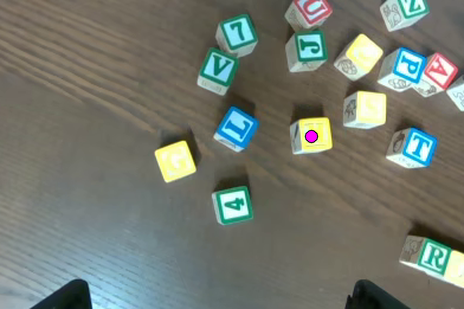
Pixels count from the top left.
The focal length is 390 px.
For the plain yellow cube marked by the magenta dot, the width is 3.8 cm.
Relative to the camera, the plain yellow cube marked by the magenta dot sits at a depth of 36.4 cm.
